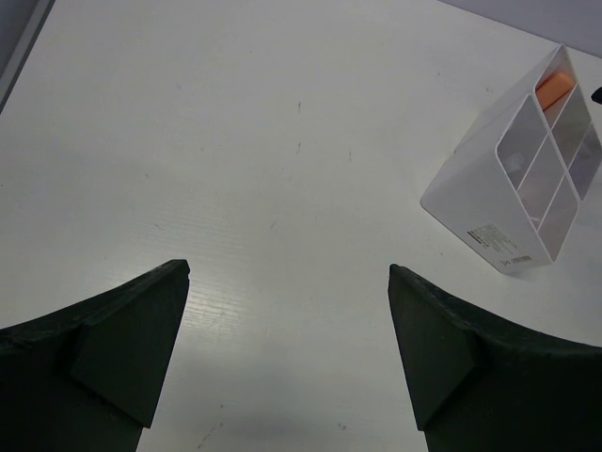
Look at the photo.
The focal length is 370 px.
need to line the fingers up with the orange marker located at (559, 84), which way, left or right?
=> right
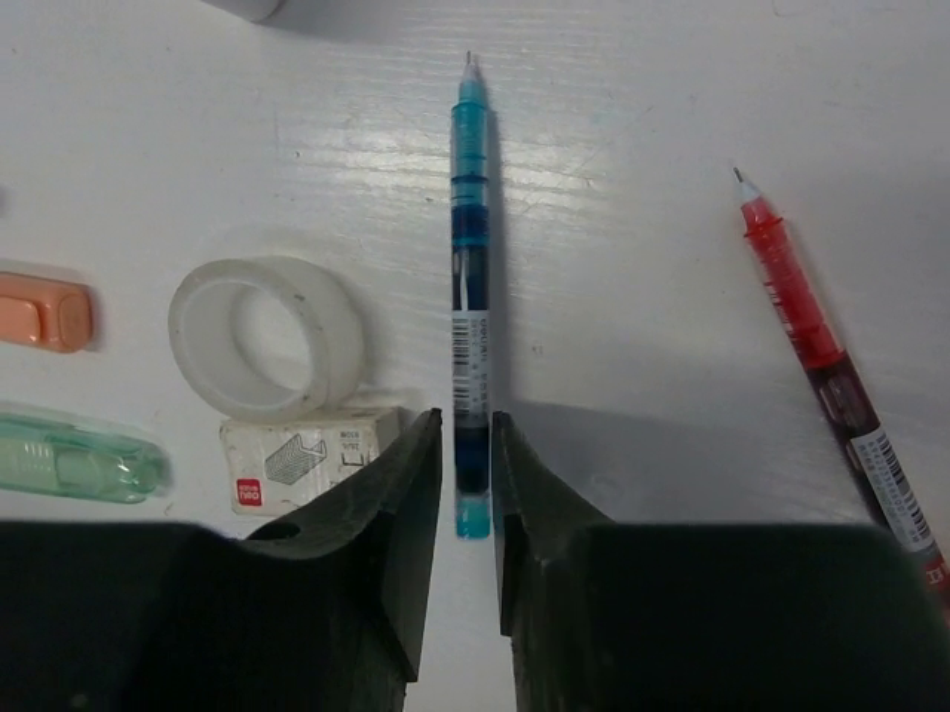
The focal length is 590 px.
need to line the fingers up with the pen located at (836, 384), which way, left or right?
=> right
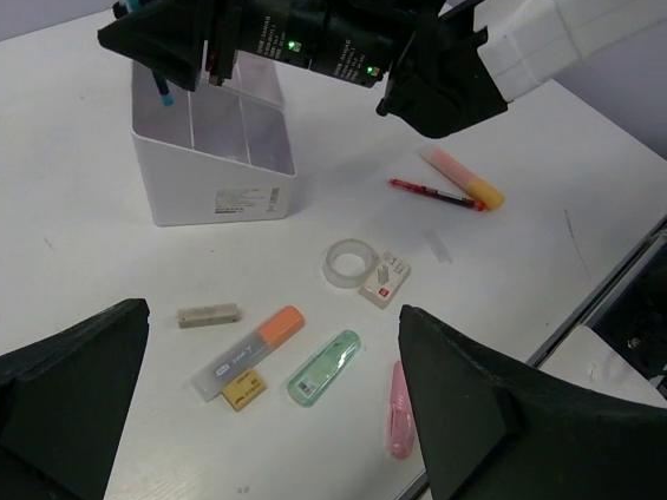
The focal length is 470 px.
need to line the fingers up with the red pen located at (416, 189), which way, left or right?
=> right
